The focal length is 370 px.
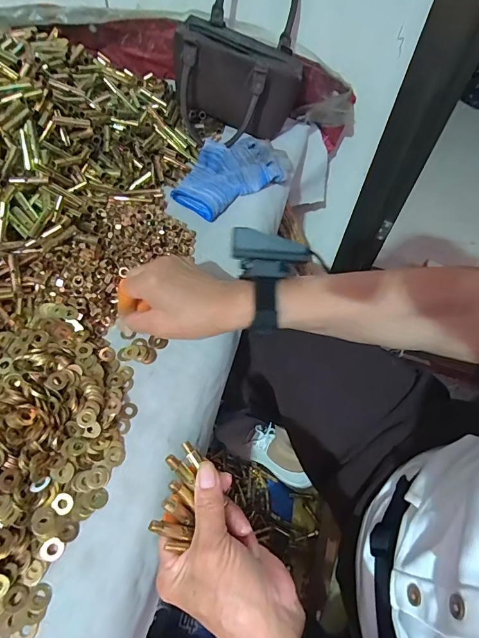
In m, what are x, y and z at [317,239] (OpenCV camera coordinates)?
(0.210, -0.215, 1.005)

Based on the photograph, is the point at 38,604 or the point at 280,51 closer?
the point at 38,604

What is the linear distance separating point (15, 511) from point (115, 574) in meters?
0.095

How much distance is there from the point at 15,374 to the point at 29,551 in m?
0.144

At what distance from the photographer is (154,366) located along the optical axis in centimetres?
38.8

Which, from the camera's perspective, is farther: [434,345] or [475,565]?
[434,345]

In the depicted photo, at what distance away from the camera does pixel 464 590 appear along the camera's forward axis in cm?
21.8

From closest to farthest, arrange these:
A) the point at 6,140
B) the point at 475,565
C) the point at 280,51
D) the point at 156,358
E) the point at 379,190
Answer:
the point at 475,565, the point at 156,358, the point at 6,140, the point at 280,51, the point at 379,190

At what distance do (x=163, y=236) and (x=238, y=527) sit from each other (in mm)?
335

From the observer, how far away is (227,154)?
0.522 meters

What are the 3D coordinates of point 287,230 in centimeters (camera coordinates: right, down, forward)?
(8.9, -16.5, 69.3)

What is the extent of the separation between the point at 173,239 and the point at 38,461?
0.283 metres

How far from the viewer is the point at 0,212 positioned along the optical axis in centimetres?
40.8

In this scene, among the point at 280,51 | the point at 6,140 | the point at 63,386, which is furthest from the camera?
the point at 280,51

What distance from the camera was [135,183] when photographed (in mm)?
524

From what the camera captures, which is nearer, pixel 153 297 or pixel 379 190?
pixel 153 297

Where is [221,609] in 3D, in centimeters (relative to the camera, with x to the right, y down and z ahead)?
(-1.1, 18.2, 23.3)

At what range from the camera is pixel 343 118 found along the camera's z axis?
23.84 inches

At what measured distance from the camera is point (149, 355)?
15.54 inches

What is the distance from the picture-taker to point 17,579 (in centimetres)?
28.7

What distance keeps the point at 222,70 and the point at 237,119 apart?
0.073 m

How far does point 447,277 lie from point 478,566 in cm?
21.2

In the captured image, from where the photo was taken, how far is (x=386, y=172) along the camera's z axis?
1063 millimetres
